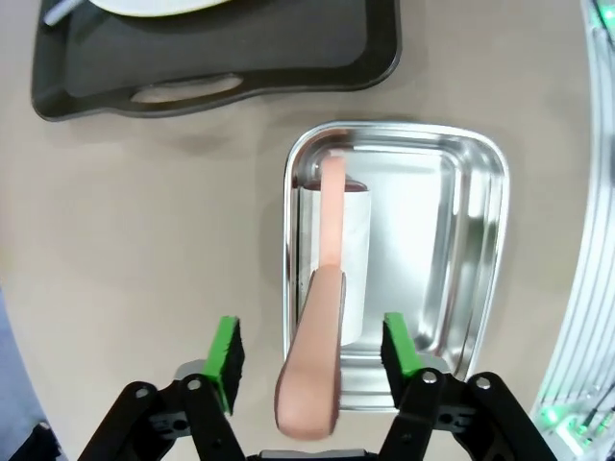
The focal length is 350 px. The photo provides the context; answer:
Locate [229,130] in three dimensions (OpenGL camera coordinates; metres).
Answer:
(-0.055, 0.075, -0.236)

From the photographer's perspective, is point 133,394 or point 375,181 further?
point 375,181

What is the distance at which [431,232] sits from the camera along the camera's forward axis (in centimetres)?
24.2

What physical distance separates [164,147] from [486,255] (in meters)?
0.236

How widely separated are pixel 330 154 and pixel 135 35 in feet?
0.594

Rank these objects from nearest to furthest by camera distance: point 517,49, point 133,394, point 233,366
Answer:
point 133,394 < point 233,366 < point 517,49

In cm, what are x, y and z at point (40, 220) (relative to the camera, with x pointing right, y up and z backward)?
(-25.3, 1.5, -26.5)

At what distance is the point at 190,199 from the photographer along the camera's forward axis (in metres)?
0.250

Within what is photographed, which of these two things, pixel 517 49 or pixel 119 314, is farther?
pixel 119 314

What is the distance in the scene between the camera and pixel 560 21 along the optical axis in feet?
0.627

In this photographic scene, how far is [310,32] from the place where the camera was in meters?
0.209

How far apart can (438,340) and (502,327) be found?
0.201 ft

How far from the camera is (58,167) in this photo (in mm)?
251

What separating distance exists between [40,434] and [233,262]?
2.360 meters

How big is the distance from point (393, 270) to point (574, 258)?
167 mm

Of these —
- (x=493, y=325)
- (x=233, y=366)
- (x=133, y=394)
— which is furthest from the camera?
(x=493, y=325)

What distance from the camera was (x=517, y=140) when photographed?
0.221 m

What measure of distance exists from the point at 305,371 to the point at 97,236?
0.236m

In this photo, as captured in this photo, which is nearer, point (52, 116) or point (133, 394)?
point (133, 394)

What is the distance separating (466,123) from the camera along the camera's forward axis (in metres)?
0.222

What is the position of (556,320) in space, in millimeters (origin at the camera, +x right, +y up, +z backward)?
(227, -76, -252)

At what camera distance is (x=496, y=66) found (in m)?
0.209

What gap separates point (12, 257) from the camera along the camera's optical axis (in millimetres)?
278
